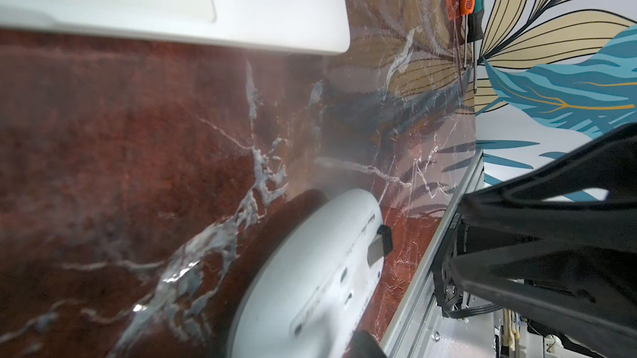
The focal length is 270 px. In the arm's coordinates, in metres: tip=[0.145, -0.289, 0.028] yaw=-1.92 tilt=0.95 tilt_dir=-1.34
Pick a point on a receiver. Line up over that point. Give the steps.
Receiver: at (380, 242)
Where the gripper would land: (293, 341)
Offset right in the image ≈ 0.059 m
Offset up in the image ≈ 0.025 m
Image right, in the arm's axes = (cos(yaw), sin(yaw)) = (cos(-1.92), sin(-1.92)) = (-0.342, -0.940)
Image up, in the arm's axes = (-sin(yaw), cos(yaw)) = (0.940, -0.342)
Move = offset right × image right + offset up × image up = 0.059 × (-0.342, -0.940) + 0.025 × (0.940, -0.342) = (0.003, -0.064) m
New position = tip + move = (0.145, -0.289) + (0.003, -0.064) = (0.148, -0.353) m
Distance to move = √(0.003² + (-0.064)²) = 0.064 m
Already lined up (within 0.02 m)? 0.064 ≥ 0.02, so no
